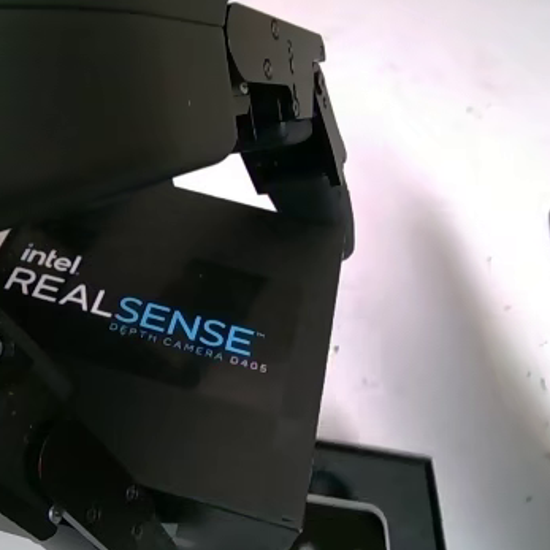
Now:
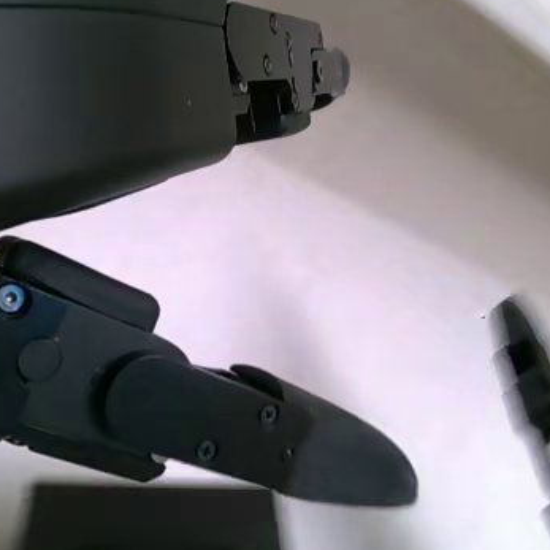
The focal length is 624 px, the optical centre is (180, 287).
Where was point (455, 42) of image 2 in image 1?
out of view
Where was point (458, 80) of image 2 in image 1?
out of view
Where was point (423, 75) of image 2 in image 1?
out of view
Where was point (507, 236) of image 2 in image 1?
out of view
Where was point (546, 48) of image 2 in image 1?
out of view
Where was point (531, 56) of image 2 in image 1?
out of view
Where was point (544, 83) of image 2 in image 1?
out of view
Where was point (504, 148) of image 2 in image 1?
out of view
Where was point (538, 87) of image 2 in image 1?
out of view
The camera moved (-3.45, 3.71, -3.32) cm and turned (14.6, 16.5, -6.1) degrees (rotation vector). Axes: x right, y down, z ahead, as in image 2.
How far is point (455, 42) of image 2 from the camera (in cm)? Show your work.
Match in image 1: out of view, so can't triangulate
Estimated depth ≈ 41.5 cm
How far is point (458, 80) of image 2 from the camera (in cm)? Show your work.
Match in image 1: out of view, so can't triangulate
Estimated depth ≈ 44.0 cm
